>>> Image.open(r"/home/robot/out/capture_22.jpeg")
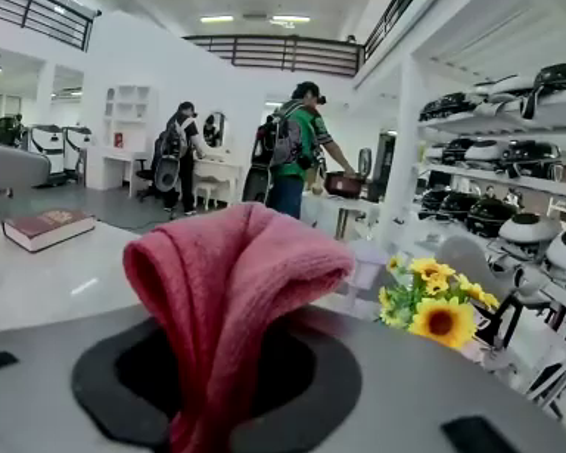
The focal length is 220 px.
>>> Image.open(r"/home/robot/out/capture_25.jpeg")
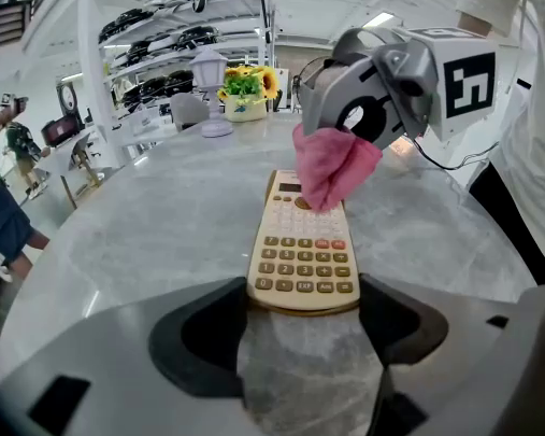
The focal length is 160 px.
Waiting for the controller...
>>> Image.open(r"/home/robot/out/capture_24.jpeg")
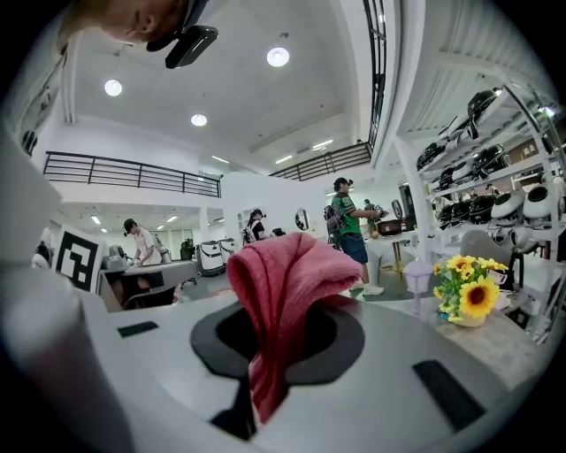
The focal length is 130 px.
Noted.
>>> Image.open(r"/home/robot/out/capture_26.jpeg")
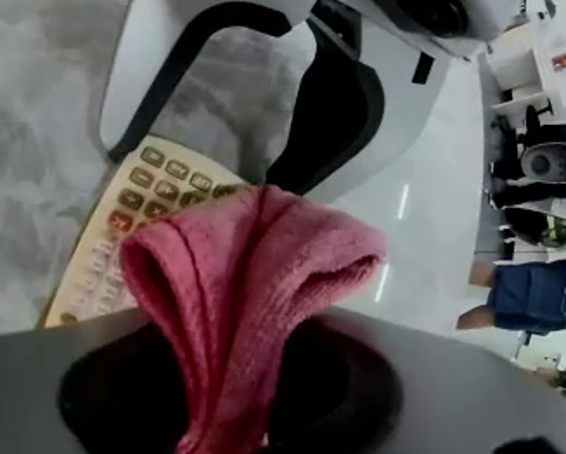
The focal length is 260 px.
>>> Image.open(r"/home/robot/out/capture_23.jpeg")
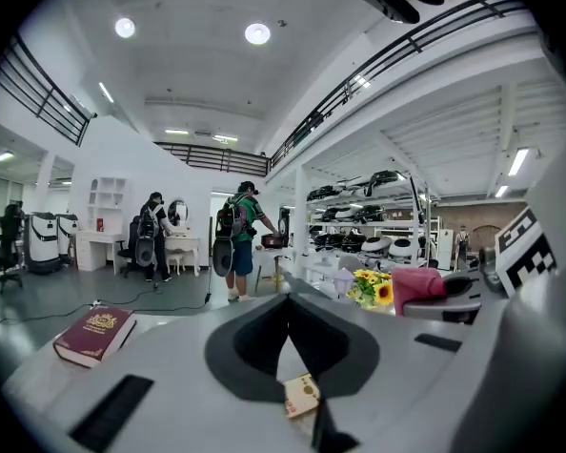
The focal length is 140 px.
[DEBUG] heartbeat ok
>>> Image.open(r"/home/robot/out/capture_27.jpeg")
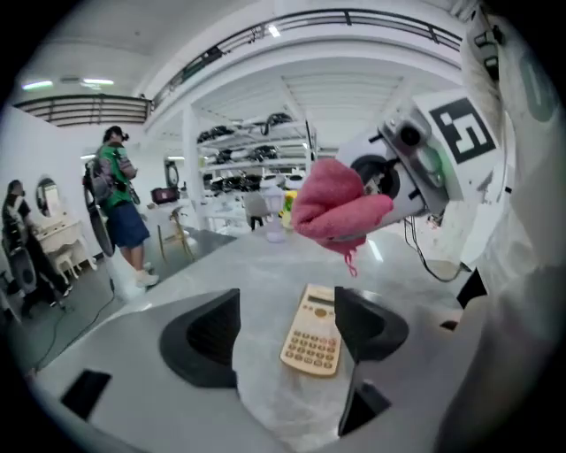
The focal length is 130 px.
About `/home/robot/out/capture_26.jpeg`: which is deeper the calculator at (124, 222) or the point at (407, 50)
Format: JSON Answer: {"value": "calculator at (124, 222)"}
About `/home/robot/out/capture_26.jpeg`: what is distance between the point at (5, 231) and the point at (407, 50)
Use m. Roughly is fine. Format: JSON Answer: {"value_m": 0.2}
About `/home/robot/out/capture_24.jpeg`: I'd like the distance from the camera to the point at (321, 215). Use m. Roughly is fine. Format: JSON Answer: {"value_m": 3.3}
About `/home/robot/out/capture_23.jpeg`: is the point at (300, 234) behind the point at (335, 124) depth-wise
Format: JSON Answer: {"value": true}
